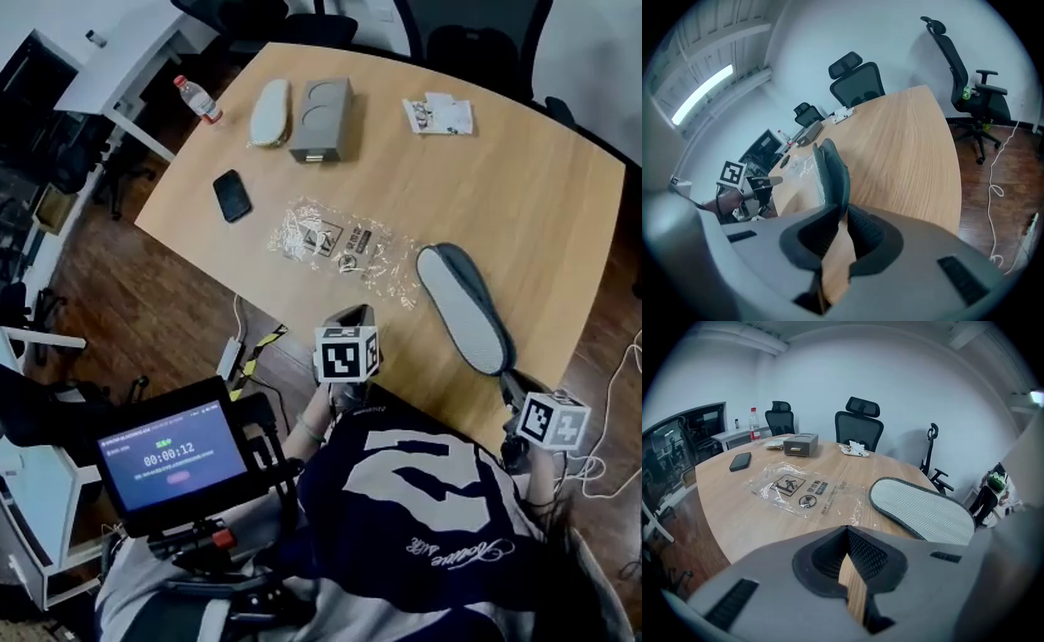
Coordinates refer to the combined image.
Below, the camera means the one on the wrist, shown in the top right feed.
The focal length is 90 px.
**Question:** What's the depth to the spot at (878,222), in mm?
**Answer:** 64mm.

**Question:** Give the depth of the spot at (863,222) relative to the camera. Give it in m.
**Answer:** 0.072m.

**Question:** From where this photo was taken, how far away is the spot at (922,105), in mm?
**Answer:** 232mm.

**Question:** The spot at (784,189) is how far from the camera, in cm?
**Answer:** 37.4cm.

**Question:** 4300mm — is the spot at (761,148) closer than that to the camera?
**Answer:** Yes.

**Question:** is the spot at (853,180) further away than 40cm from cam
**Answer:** No.

